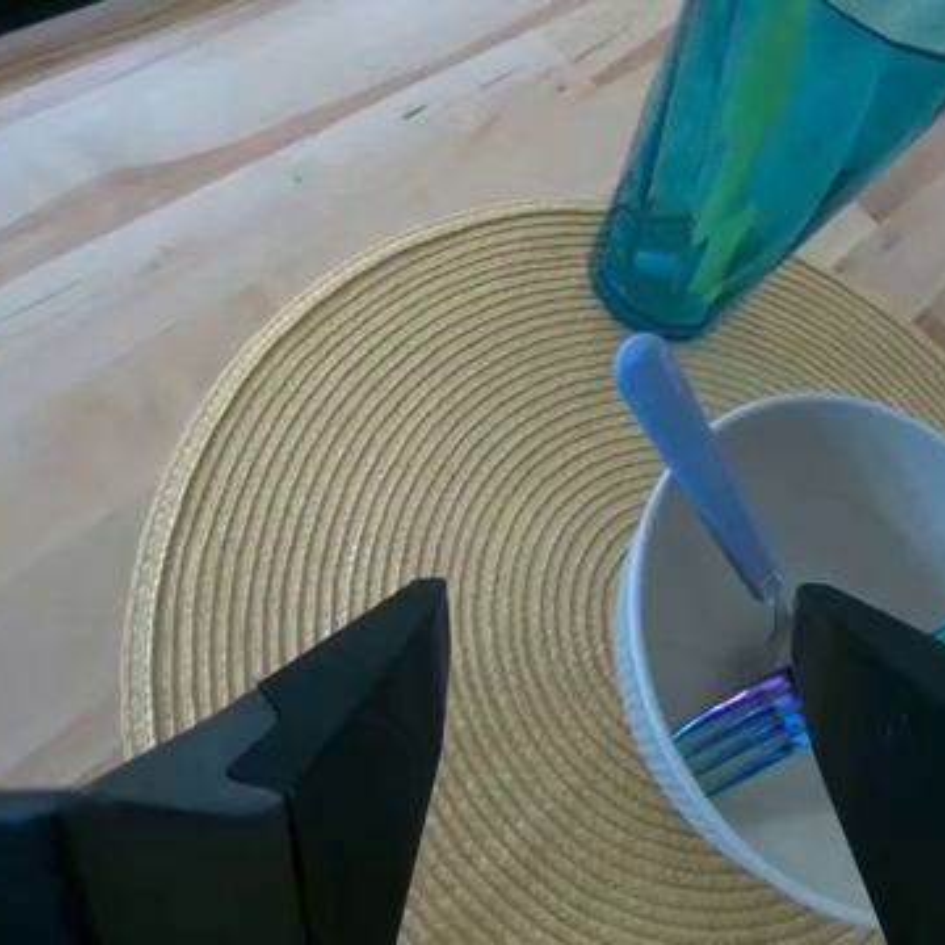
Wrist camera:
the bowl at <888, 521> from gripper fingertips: 9.6 in
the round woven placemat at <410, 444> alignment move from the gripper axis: 2.7 in left, 1.8 in down
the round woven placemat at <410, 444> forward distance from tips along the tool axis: 8.7 in
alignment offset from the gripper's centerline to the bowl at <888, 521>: 4.5 in right, 2.8 in down
